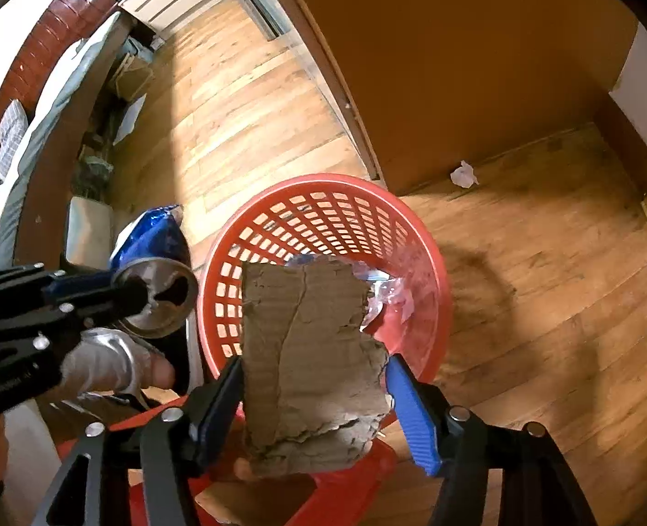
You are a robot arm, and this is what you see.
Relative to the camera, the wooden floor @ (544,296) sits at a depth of 37 cm.
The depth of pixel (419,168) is 43 cm.
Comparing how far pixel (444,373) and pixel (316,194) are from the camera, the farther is pixel (444,373).
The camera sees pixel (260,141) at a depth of 63 cm.
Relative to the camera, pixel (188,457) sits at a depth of 6 cm.
